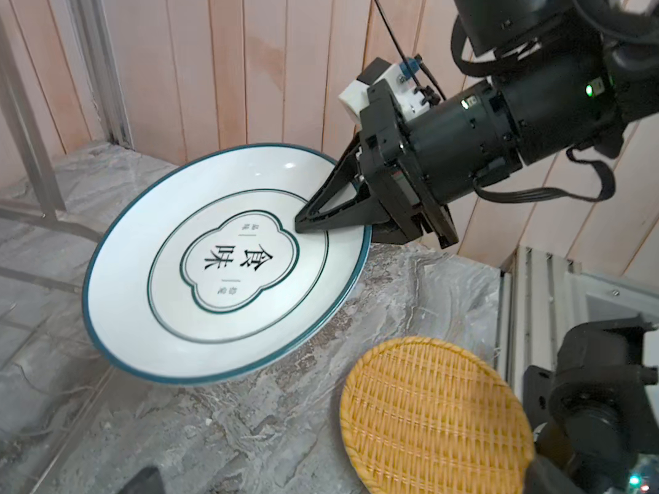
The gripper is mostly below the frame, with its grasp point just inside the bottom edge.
Question: Relative to my fingertips, how far to the side is the woven plate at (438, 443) in mm?
Answer: 91 mm right

Question: How much farther forward along the approach axis is the woven plate than the fingertips in mm?
Answer: 201 mm

